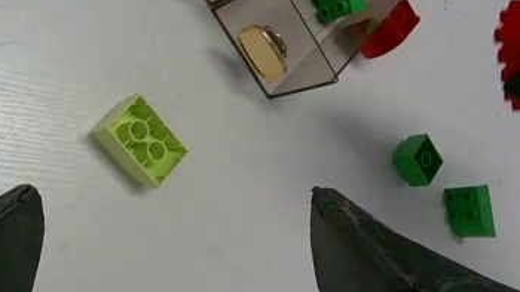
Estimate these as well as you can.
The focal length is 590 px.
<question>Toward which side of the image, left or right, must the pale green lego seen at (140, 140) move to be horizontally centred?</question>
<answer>right</answer>
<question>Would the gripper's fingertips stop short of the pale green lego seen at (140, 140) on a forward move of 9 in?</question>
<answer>no</answer>
